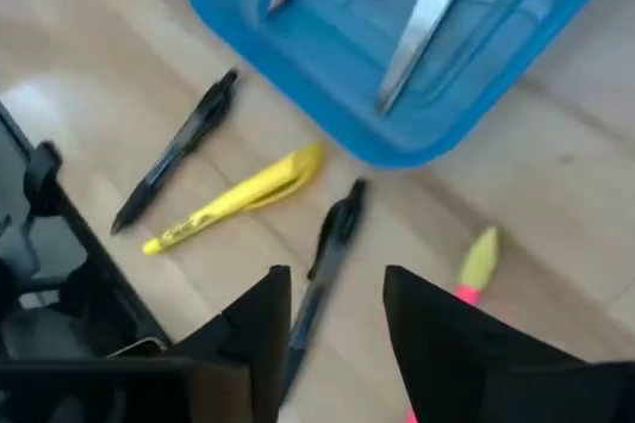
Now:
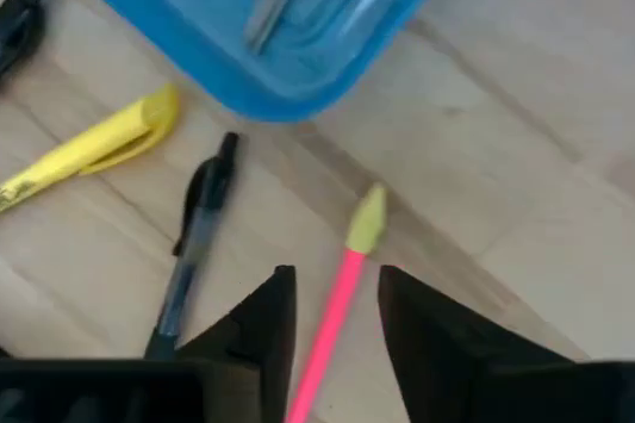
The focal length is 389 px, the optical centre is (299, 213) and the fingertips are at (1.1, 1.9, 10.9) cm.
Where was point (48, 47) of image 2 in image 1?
[231, 118]
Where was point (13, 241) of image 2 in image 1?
[193, 260]
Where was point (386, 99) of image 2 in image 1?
[501, 149]
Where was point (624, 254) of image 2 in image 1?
out of view
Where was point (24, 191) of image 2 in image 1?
[204, 221]
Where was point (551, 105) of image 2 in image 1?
out of view
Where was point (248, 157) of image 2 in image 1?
[373, 199]
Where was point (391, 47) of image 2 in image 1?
[497, 104]
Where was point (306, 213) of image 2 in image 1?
[423, 250]
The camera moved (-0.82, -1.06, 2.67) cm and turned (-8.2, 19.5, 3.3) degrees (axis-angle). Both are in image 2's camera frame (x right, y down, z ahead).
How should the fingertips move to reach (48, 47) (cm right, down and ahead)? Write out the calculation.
In image 1: (231, 118)
Lens distortion: small, but the shift is too small to rely on once the turn is undone
Estimated depth ≈ 15.7 cm
Right of the camera ≈ -10.3 cm
Down from the camera ≈ -6.8 cm
From the fingertips = (right, down, depth) − fingertips = (-10.3, -6.8, 15.7) − (1.1, 1.9, 10.9) = (-11.4, -8.7, 4.8) cm
Between the fingers? no
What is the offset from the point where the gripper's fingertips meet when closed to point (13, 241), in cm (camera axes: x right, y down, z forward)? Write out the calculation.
In image 1: (193, 260)
Lens distortion: small
With the camera's turn undone = (193, 260) rotated by (8.2, -19.5, -3.3) degrees = (33, 218)
Shift in y = 218 − 241 = -23 px
Pixels from centre = 218 − 213 = 5 px
Depth = (focal length × move down − pixels from centre × move ahead) ÷ shift = (389 × (-1.06) − 5 × 2.67) ÷ (-23) = (-412.34 − 13.35) ÷ (-23) = -425.69 ÷ (-23) = 18.5 cm
Right of the camera ≈ -13.8 cm
Down from the camera ≈ 1.4 cm
From the fingertips = (right, down, depth) − fingertips = (-13.8, 1.4, 18.5) − (1.1, 1.9, 10.9) = (-14.9, -0.5, 7.6) cm
Between the fingers? no
